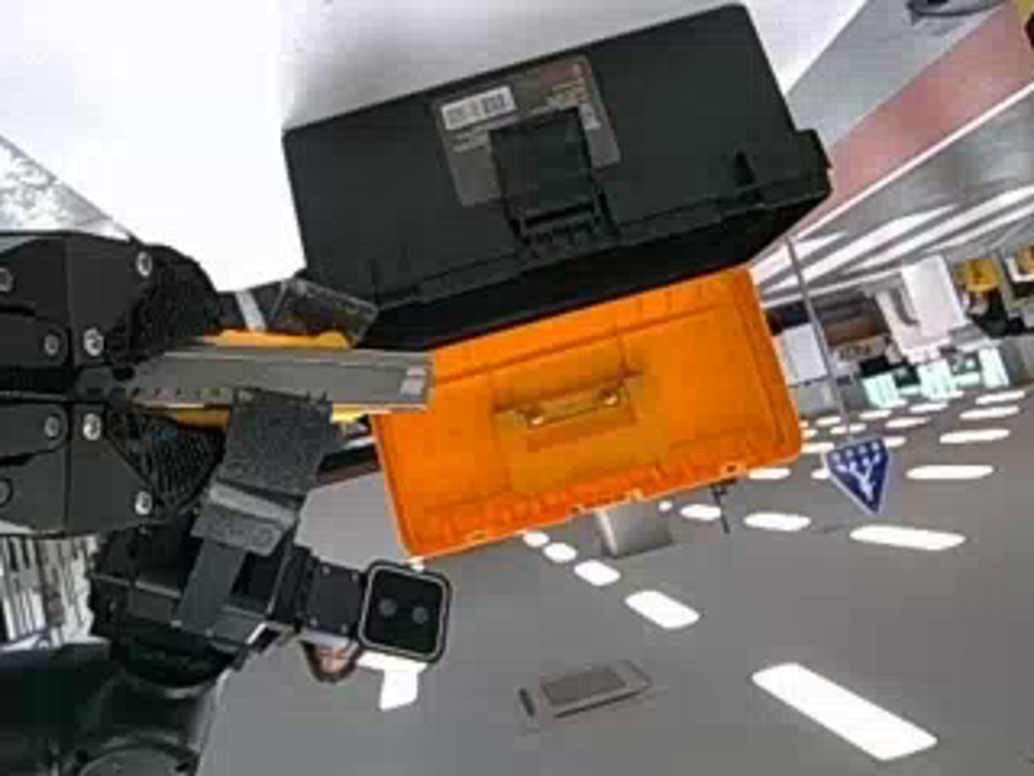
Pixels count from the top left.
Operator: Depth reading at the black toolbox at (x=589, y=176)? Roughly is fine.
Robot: That's 449mm.
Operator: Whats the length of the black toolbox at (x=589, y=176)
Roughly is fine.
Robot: It comes to about 324mm.
